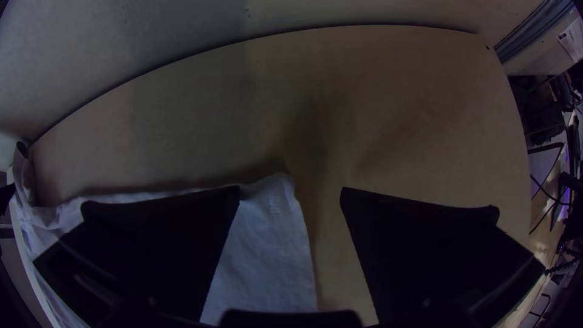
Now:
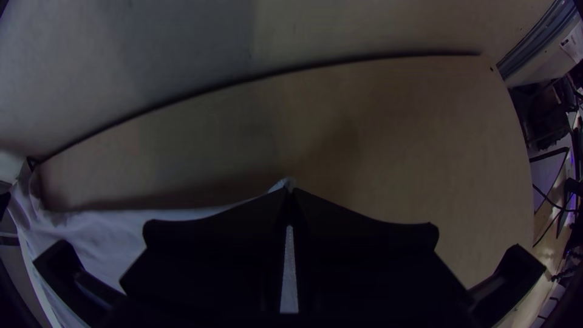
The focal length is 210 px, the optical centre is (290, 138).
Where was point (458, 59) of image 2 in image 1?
[454, 33]
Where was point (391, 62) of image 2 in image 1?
[388, 28]
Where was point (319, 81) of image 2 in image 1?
[316, 41]
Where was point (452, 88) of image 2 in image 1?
[448, 59]
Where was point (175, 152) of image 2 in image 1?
[169, 110]
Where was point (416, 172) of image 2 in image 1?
[416, 133]
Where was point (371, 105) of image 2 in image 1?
[369, 65]
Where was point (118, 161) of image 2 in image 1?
[110, 125]
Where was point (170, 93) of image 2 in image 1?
[166, 56]
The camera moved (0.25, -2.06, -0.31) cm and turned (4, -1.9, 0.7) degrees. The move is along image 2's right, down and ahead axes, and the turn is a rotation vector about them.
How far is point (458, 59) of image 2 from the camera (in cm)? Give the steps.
Same point in image 1: (454, 33)
Lens distortion: too large to triangulate
Depth ≈ 15.8 cm
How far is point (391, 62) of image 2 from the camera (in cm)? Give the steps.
Same point in image 1: (388, 28)
Lens distortion: too large to triangulate
Depth ≈ 15.6 cm
